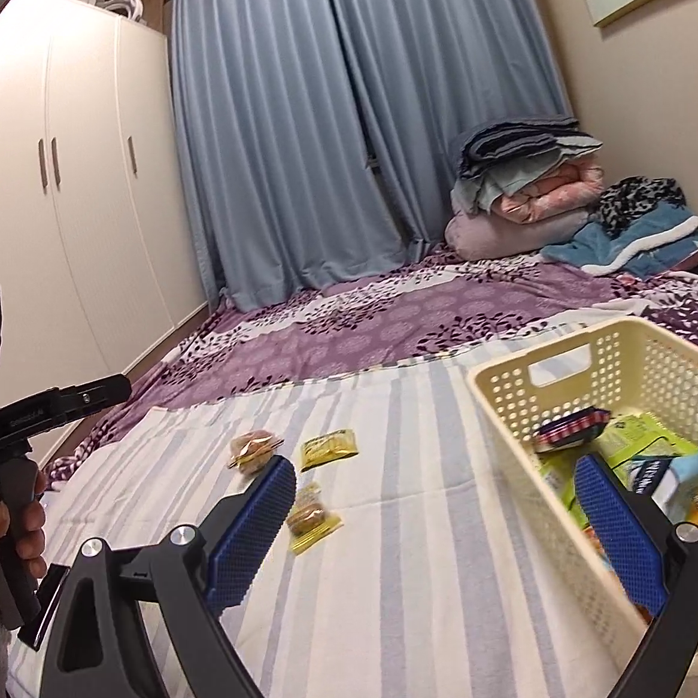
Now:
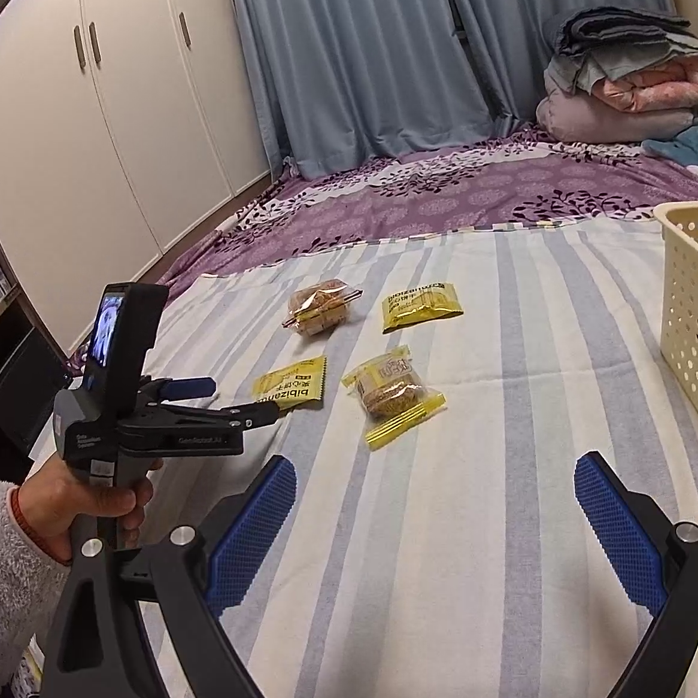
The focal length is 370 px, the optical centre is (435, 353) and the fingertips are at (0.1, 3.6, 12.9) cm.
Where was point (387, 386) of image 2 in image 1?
[302, 511]
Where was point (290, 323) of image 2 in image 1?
[232, 465]
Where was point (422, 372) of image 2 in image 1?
[327, 500]
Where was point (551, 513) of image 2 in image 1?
[410, 587]
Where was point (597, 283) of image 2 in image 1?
[461, 416]
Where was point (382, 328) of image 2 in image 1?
[301, 468]
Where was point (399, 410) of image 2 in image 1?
[311, 528]
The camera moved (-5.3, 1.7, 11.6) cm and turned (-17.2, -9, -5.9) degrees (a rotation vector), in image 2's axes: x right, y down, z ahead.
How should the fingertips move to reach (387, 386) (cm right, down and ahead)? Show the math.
Same point in image 1: (302, 511)
Lens distortion: too large to triangulate
Estimated depth ≈ 24.4 cm
Right of the camera = (x − centre x) × depth ÷ focal length = (387 − 435) × 24.4 ÷ 370 = -3.2 cm
Down from the camera = (y − centre y) × depth ÷ focal length = (386 − 353) × 24.4 ÷ 370 = 2.2 cm
From the fingertips = (right, down, depth) − fingertips = (-3.2, 2.2, 24.4) − (0.1, 3.6, 12.9) = (-3.3, -1.4, 11.5) cm
If I closed now, would that point be between the fingertips? no
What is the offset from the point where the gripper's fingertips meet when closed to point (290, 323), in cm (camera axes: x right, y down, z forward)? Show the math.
Same point in image 1: (232, 465)
Lens distortion: too large to triangulate
Estimated depth ≈ 32.9 cm
Right of the camera ≈ -13.7 cm
Down from the camera ≈ -2.9 cm
From the fingertips = (right, down, depth) − fingertips = (-13.7, -2.9, 32.9) − (0.1, 3.6, 12.9) = (-13.8, -6.5, 20.0) cm
If I closed now, would that point be between the fingertips? no
